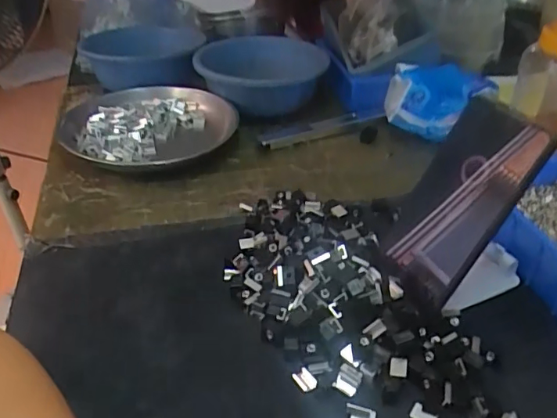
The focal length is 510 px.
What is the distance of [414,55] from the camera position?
0.737m

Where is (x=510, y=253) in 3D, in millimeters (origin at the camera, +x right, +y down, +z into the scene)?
(212, 40, 471)

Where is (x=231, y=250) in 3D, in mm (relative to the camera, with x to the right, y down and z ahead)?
(-44, 39, 483)

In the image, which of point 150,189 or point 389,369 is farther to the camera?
point 150,189

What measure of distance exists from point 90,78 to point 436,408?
0.816 meters

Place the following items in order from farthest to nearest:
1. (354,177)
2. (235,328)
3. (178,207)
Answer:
(354,177) > (178,207) > (235,328)

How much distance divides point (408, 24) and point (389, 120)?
202mm

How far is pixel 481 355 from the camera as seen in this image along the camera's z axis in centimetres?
38.3

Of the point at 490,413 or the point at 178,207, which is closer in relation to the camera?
the point at 490,413

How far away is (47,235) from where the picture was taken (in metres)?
0.525

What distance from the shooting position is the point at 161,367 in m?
0.383

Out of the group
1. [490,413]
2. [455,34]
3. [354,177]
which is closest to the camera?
[490,413]

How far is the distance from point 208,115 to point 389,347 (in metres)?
0.477

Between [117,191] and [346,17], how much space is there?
442mm

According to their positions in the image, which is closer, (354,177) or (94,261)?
(94,261)

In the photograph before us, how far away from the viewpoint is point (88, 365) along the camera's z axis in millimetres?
388

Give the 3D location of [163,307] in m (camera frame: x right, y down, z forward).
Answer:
(-0.097, 0.083, 0.433)

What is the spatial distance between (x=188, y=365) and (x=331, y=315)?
0.114 meters

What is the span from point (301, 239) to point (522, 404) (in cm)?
20.7

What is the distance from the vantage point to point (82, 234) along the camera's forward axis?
0.523 metres

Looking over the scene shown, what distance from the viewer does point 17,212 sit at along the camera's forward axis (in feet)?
3.990

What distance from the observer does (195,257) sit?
48.3cm

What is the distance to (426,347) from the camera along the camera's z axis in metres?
0.387
